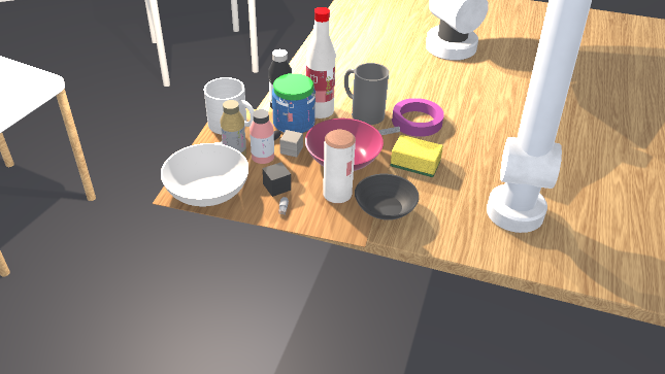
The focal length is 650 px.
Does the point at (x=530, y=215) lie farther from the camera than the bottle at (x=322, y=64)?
No

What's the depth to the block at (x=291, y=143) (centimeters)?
127

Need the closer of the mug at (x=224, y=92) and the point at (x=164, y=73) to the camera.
mug at (x=224, y=92)

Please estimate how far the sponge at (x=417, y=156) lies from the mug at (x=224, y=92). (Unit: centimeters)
43

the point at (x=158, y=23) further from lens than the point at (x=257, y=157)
Yes

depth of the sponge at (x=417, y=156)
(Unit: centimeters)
124

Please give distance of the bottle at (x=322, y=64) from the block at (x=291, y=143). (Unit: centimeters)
18

